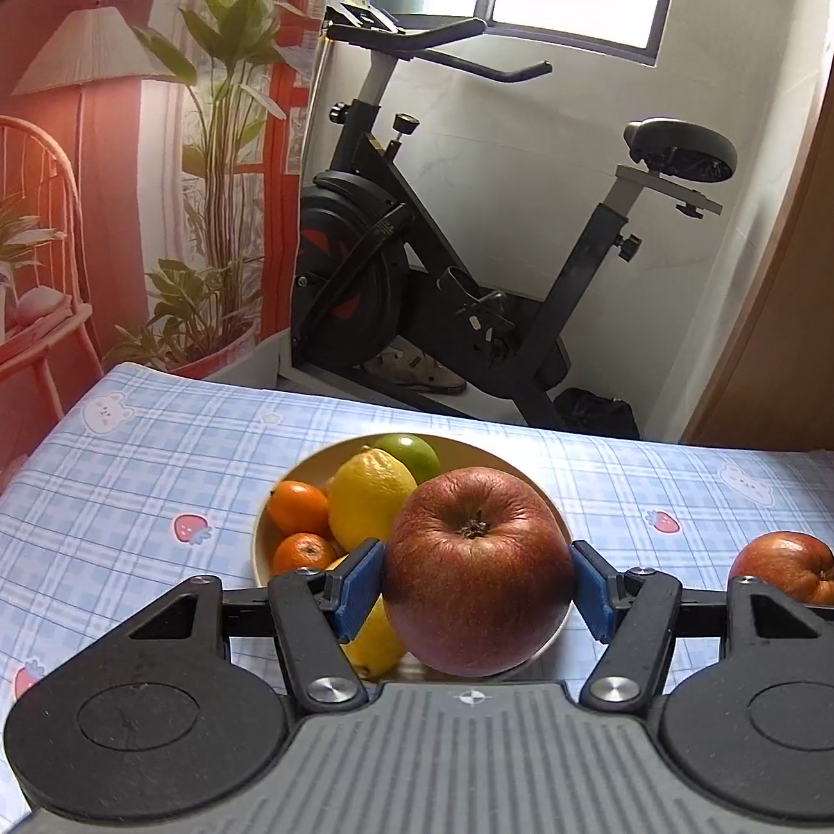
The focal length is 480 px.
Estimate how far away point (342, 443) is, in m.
0.323
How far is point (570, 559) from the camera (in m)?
0.129
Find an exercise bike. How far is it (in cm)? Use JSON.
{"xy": [360, 294], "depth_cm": 107.2}
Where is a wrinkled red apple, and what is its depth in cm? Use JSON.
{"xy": [477, 566], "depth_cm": 11.6}
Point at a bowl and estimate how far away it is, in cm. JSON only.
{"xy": [314, 470], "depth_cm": 30.4}
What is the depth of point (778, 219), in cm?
44.8
